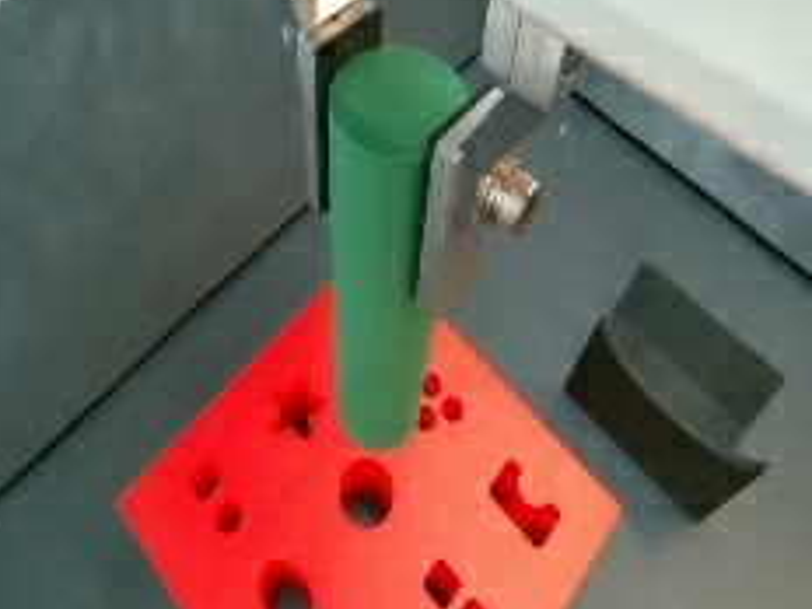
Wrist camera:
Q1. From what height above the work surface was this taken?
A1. 386 mm

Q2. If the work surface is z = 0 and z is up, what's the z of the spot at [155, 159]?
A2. 75 mm

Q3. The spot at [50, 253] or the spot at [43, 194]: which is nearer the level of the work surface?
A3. the spot at [50, 253]

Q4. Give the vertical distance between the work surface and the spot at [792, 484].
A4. 0 mm

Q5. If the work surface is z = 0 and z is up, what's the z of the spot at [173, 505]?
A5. 49 mm

